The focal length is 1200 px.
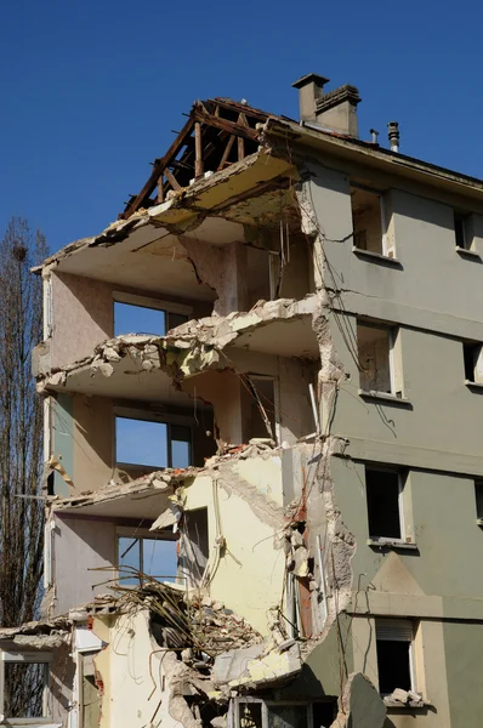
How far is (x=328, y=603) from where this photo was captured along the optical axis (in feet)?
69.9

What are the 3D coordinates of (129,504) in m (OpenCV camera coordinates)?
(-2.58, 3.22, 27.50)

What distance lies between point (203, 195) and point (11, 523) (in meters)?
13.1

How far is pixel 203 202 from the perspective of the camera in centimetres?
2520

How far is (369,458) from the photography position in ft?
73.6

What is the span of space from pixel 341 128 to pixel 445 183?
287 cm

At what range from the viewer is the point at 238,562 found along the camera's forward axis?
23141mm

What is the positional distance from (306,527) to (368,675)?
284cm

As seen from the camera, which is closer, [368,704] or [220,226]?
[368,704]

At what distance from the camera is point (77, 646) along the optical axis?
24.9 meters

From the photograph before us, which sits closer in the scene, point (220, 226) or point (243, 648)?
point (243, 648)

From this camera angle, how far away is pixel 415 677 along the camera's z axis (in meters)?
22.0

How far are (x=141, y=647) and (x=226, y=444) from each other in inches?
198

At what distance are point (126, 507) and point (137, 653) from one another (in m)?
6.48

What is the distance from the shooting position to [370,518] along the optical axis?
2295 cm

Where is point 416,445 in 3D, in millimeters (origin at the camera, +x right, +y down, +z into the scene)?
(3410, 1593, 23281)

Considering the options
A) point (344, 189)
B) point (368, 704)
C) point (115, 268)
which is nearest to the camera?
point (368, 704)

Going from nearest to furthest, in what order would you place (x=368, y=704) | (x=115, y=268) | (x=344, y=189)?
(x=368, y=704) → (x=344, y=189) → (x=115, y=268)

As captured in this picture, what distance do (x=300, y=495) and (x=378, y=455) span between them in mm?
1678

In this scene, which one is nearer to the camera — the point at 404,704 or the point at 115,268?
the point at 404,704

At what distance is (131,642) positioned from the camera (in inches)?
870

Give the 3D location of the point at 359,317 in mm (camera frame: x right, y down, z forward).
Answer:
(2308, -911, 23359)

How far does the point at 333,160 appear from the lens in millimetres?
23734
